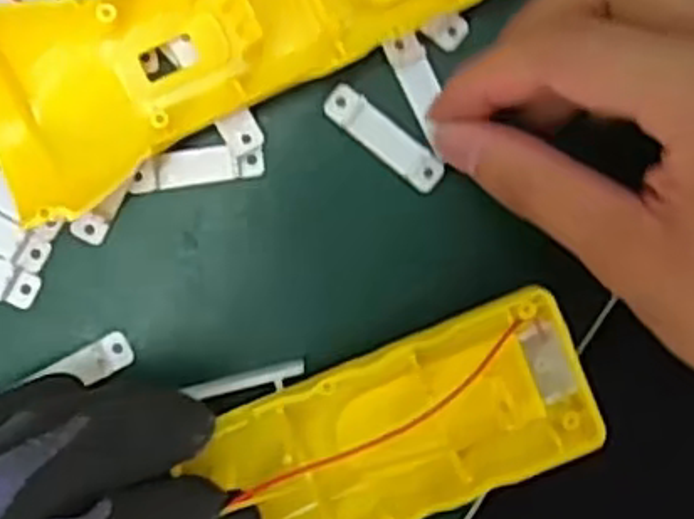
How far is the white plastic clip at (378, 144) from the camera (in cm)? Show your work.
Endpoints: (329, 94), (438, 182)
Actual size ≈ 3.8 cm
Apparent size = √((438 - 329)² + (182 - 94)²) = 140 px
Focal length ≈ 980 px
Distance = focal length × actual size / apparent size = 980 × 3.8 / 140 = 26.6 cm
